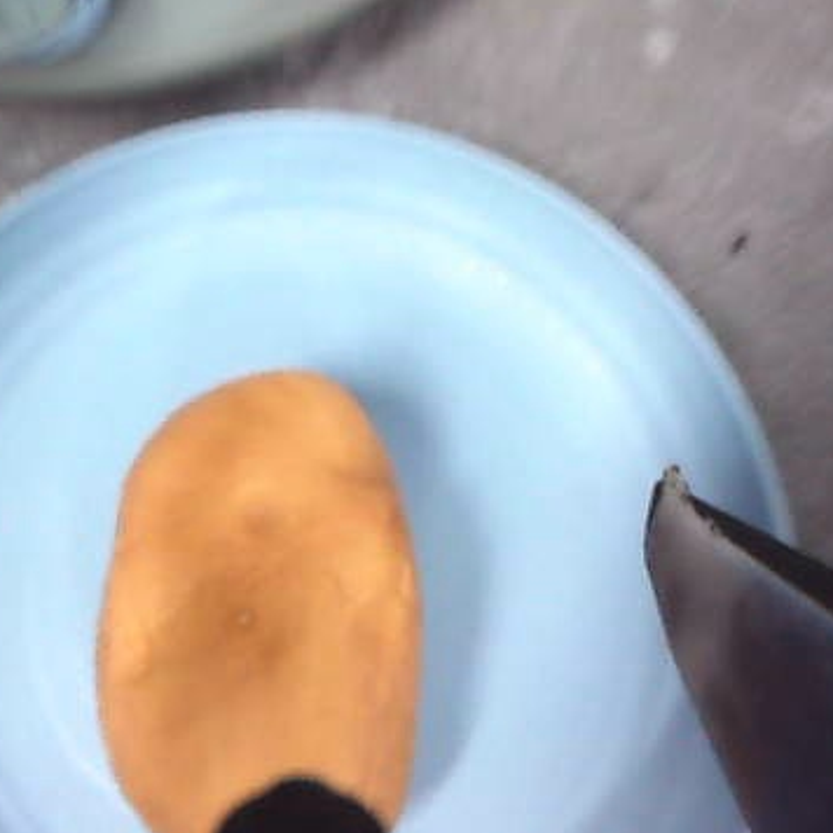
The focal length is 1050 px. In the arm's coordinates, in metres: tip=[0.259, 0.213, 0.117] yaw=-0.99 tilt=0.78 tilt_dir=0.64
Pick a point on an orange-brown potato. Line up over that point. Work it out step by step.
Orange-brown potato: at (260, 607)
Going straight down, the gripper lands at: (294, 572)
Offset right in the picture ≈ -0.006 m
Offset up in the picture ≈ -0.006 m
Picture right, in the arm's axes = (cos(yaw), sin(yaw)) = (cos(-0.99), sin(-0.99)) = (0.549, -0.836)
Picture up, in the arm's axes = (-sin(yaw), cos(yaw)) = (0.836, 0.549)
Move = offset right * picture right + offset up * picture up = -0.006 * (0.549, -0.836) + (-0.006) * (0.836, 0.549) = (-0.008, 0.002) m
New position = tip + move = (0.259, 0.213) + (-0.008, 0.002) = (0.251, 0.215) m
Distance to move = sqrt((-0.008)^2 + 0.002^2) = 0.008 m
Lined up before the move (within 0.02 m)? 0.008 < 0.02, so yes
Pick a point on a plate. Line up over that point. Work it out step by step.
Plate: at (532, 373)
Going straight down, the gripper lands at: (294, 572)
Offset right in the picture ≈ 0.053 m
Offset up in the picture ≈ 0.053 m
Picture right, in the arm's axes = (cos(yaw), sin(yaw)) = (cos(-0.99), sin(-0.99)) = (0.549, -0.836)
Picture up, in the arm's axes = (-sin(yaw), cos(yaw)) = (0.836, 0.549)
Move = offset right * picture right + offset up * picture up = 0.053 * (0.549, -0.836) + 0.053 * (0.836, 0.549) = (0.073, -0.015) m
New position = tip + move = (0.259, 0.213) + (0.073, -0.015) = (0.332, 0.198) m
Distance to move = sqrt(0.073^2 + (-0.015)^2) = 0.075 m
Lined up before the move (within 0.02 m)? 0.075 >= 0.02, so no
